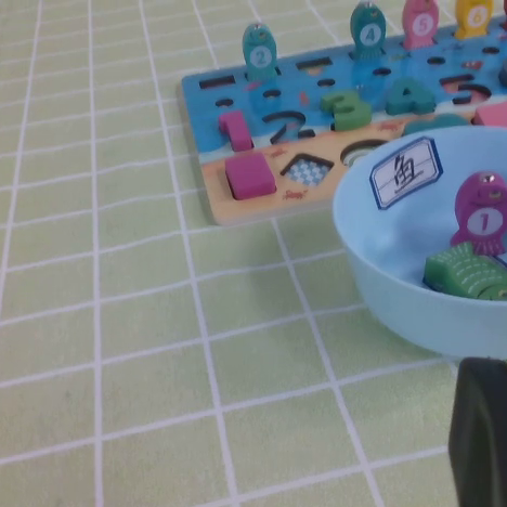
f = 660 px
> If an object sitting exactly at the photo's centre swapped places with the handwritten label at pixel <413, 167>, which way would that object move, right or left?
Right
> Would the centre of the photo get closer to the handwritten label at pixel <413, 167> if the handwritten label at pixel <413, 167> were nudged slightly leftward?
Yes
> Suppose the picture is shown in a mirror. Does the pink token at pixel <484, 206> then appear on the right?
No
